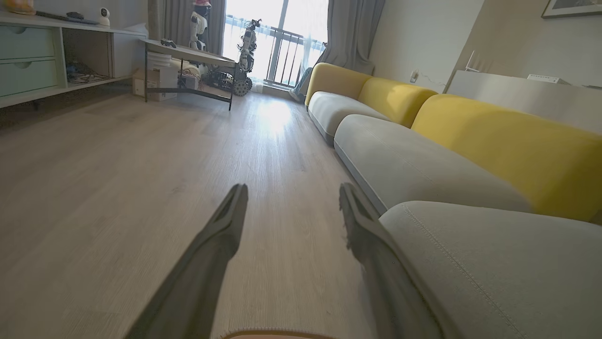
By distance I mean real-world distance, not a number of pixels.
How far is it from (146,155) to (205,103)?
1239mm

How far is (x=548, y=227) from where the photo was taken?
58.8cm

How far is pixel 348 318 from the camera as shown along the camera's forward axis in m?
0.620

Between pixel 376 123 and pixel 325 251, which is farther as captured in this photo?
pixel 376 123

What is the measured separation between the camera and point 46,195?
28.99 inches

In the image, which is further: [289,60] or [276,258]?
[289,60]

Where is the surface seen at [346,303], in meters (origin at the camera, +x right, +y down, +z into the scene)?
(0.138, 0.410, 0.663)

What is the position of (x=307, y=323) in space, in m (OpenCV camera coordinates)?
(0.021, 0.415, 0.585)

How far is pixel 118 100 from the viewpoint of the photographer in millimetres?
1716

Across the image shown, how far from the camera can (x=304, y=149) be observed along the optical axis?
5.682 ft

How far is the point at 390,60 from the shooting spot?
2829 millimetres

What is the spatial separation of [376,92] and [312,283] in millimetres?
2142

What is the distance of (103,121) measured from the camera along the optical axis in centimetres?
134.5

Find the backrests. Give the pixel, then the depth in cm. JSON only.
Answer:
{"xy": [508, 141], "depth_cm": 108.3}

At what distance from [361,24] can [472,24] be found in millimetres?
1749

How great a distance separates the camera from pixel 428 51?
219.8 centimetres

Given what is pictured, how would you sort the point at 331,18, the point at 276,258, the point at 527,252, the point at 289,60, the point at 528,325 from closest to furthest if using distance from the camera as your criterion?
the point at 528,325, the point at 527,252, the point at 276,258, the point at 331,18, the point at 289,60

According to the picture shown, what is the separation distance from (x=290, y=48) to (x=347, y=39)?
864 millimetres
